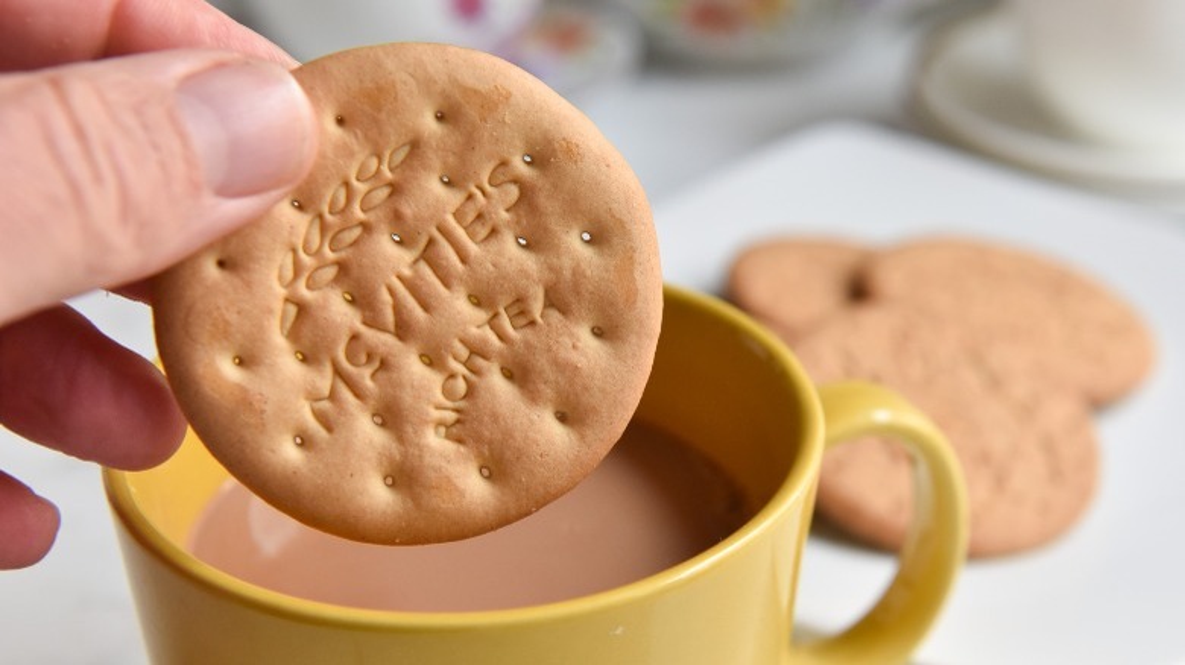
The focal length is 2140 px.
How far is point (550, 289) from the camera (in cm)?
28.6
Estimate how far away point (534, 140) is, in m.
0.28
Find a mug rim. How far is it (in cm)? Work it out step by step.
Location: (527, 612)
Opposite edges: (163, 564), (819, 448)
Span in pixels = sqrt((819 - 163)^2 + (564 - 448)^2) = 666 px
Actual span: about 8.5 cm
Depth = focal length * actual span / span in pixels = 2140 * 8.5 / 666 = 27.3 cm
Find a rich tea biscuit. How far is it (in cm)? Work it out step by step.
Location: (423, 304)
Opposite edges: (263, 495), (582, 117)
Span in pixels = sqrt((582 - 263)^2 + (495 - 117)^2) = 495 px
Actual span: about 6.6 cm
Depth = focal length * actual span / span in pixels = 2140 * 6.6 / 495 = 28.5 cm
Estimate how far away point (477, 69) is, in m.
0.28
